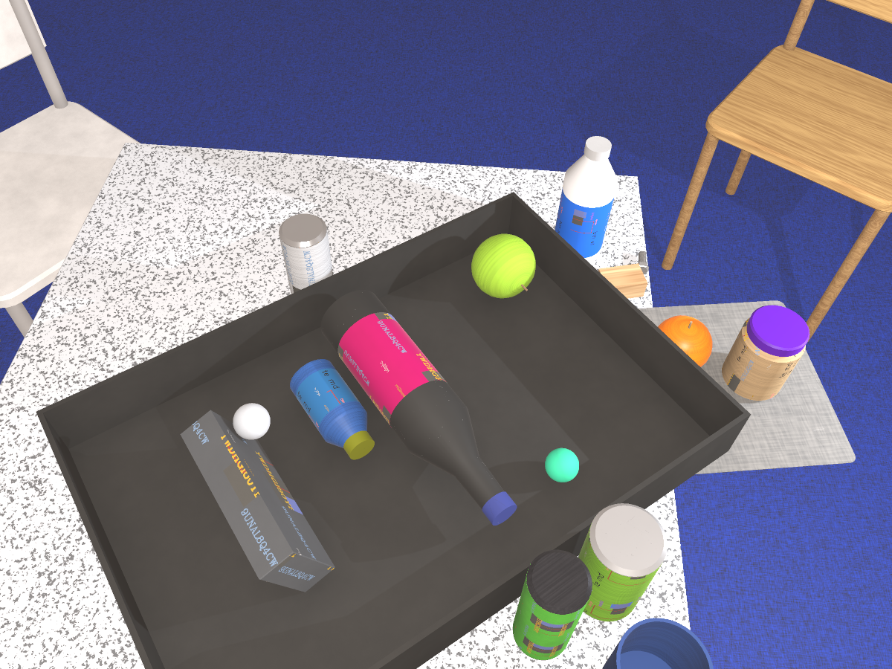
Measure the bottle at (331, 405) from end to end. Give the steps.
Physical size ~ 11.9 cm
Opposite edges: (304, 365), (365, 455)
Size in pixels = sqrt((365 - 304)**2 + (455 - 365)**2) = 109 px
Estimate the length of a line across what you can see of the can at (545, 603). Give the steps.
Physical size ~ 5.0 cm
Opposite edges: (521, 595), (581, 615)
Size in pixels = sqrt((581 - 521)**2 + (615 - 595)**2) = 63 px
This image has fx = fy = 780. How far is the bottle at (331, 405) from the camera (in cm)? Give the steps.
Depth = focal length * physical size / size in pixels = 780 * 11.9 / 109 = 85.2 cm
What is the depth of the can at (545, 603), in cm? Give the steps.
Depth = focal length * physical size / size in pixels = 780 * 5.0 / 63 = 61.9 cm
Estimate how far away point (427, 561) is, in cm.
76.9
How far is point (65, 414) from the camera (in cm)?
79.9
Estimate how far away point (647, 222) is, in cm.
216.9
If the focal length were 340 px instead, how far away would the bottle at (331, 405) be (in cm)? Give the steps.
Depth = focal length * physical size / size in pixels = 340 * 11.9 / 109 = 37.1 cm
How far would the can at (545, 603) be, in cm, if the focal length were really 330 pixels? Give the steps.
Depth = focal length * physical size / size in pixels = 330 * 5.0 / 63 = 26.2 cm
